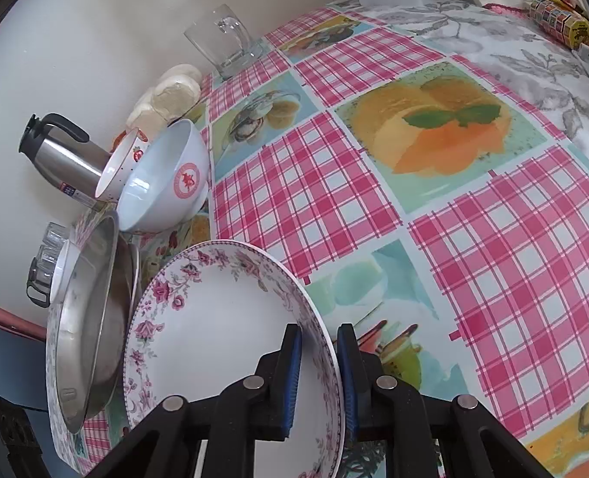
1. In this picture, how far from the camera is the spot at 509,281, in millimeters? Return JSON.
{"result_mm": 90}
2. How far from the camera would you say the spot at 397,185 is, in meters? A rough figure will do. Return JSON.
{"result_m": 0.14}
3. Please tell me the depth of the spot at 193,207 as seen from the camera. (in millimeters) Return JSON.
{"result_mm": 214}
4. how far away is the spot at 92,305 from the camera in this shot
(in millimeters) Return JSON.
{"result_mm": 250}
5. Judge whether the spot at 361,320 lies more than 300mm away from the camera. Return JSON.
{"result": false}
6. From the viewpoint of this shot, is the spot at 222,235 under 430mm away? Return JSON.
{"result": true}
